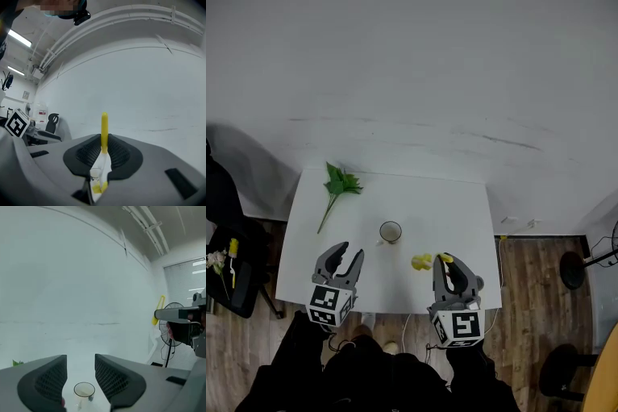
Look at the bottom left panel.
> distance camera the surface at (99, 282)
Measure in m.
0.759 m
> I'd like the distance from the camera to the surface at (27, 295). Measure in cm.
35.9 cm
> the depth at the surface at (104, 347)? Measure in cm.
74.2 cm
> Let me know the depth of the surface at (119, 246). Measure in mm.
1134 mm
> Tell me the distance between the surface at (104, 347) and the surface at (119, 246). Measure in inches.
53.6 in
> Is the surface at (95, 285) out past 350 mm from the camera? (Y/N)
Y
